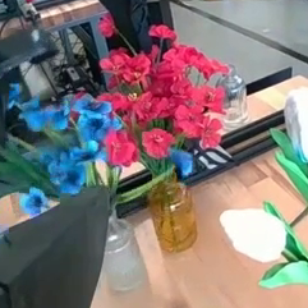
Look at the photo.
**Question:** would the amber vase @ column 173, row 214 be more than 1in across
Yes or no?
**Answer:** yes

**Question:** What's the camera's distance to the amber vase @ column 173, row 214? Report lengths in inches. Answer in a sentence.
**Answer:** By my estimate, the amber vase @ column 173, row 214 is 23.3in from the camera.

